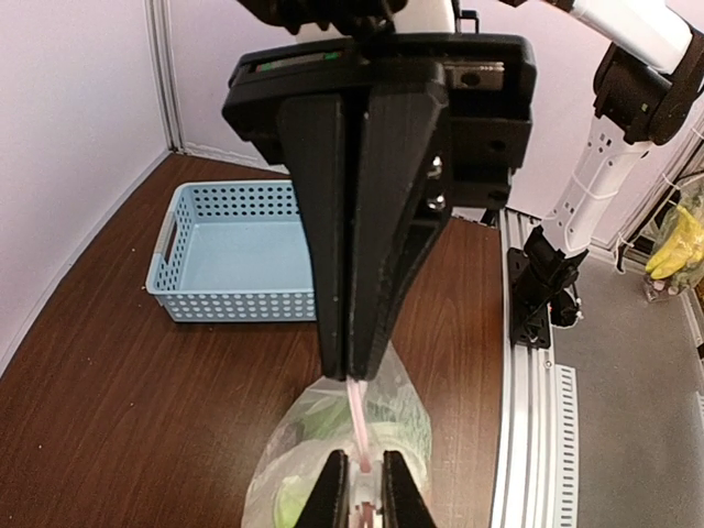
Depth estimate for point column 459, row 450, please. (Unit: millimetres) No need to be exact. It's 411mm away.
What's the range from the camera to point column 591, row 44? (Unit: millimetres) No need to be exact. That's 428mm.
Please tell me the depth of point column 173, row 281 as seen from the camera. (Unit: millimetres) No need to be exact. Point column 173, row 281 sits about 472mm away.
Give me the depth of point column 50, row 143. (Unit: millimetres) No need to be exact. Depth: 402mm.
Given 280mm, is point column 525, row 473 nearer the camera than that? Answer yes or no. no
